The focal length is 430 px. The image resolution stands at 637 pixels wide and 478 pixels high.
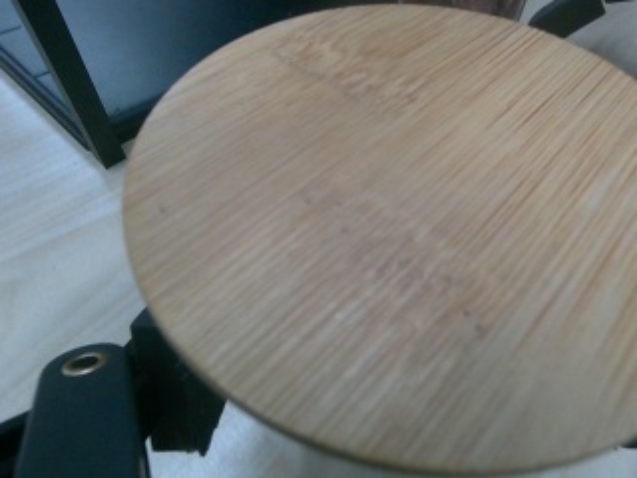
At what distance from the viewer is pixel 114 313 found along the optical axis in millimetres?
155

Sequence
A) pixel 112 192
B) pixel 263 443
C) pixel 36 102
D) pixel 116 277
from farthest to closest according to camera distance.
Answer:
1. pixel 36 102
2. pixel 112 192
3. pixel 116 277
4. pixel 263 443

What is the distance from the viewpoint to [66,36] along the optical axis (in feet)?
0.491

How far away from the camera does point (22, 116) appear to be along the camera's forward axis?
213 mm

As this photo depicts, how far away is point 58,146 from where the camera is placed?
0.202m

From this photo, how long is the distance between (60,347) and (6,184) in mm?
84

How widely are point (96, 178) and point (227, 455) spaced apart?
12.9 centimetres

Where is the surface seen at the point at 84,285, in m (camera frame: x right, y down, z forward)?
(-0.084, 0.017, 0.161)

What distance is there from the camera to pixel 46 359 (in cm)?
14.5

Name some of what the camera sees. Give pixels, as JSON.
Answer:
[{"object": "jar", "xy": [436, 239]}]

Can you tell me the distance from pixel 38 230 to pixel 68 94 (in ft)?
0.176

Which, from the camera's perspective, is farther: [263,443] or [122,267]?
[122,267]

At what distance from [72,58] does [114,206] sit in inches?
2.22

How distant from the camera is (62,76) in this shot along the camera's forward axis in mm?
157

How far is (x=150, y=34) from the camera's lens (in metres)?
0.241

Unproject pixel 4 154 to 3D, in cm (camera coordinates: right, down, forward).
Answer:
(-13.7, -3.7, 19.8)

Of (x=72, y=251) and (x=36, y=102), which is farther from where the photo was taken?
(x=36, y=102)

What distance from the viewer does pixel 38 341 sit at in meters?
0.149
